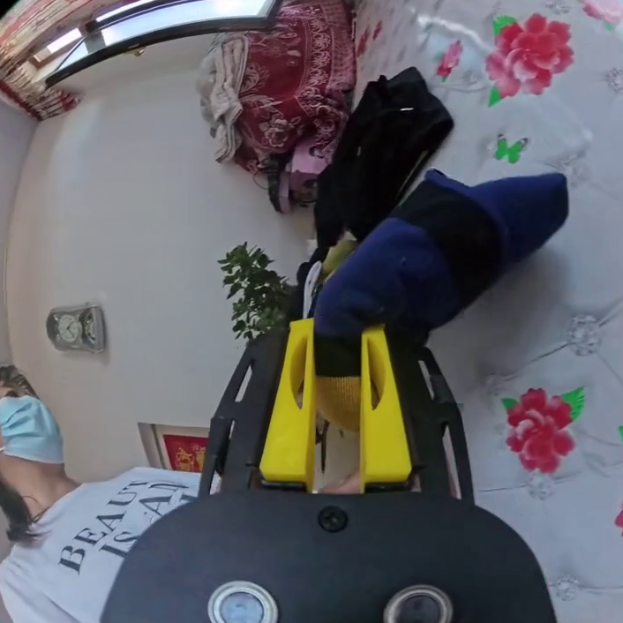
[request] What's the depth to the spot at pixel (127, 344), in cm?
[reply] 133.1
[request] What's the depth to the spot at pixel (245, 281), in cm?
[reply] 100.0
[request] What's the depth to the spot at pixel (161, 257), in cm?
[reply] 130.9
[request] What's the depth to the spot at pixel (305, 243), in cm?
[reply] 138.7
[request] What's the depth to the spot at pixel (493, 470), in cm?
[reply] 19.8
